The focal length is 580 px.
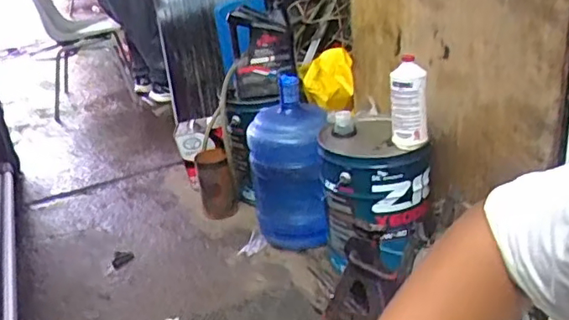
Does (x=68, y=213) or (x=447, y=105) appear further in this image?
(x=68, y=213)

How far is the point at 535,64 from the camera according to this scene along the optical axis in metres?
1.199

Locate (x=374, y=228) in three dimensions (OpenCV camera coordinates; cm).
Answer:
(20.4, 15.4, 131.7)

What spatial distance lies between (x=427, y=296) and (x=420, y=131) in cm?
95.2

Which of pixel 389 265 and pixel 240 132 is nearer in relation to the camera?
pixel 389 265

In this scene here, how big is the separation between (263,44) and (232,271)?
700 mm

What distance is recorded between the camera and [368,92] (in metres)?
1.701

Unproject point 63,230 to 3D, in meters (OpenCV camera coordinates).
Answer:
(-0.764, 0.245, 2.014)

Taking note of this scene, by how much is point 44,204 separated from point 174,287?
841 mm

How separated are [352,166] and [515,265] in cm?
95.8

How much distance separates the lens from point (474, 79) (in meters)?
1.410

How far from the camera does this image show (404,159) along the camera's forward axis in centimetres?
136.5

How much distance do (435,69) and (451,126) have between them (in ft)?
0.576

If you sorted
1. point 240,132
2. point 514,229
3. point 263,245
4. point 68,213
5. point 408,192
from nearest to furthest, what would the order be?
point 514,229 → point 408,192 → point 263,245 → point 240,132 → point 68,213

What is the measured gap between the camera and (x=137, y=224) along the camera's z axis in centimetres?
198.0

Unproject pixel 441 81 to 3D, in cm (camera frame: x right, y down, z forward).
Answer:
(38.3, -19.1, 142.1)

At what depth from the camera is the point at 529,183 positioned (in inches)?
17.72

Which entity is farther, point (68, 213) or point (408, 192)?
point (68, 213)

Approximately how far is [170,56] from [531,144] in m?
1.366

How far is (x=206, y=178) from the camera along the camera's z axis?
190.9cm

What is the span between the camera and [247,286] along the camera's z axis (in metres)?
1.635

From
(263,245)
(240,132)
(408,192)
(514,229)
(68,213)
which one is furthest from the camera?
(68,213)

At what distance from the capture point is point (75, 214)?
2.099 m
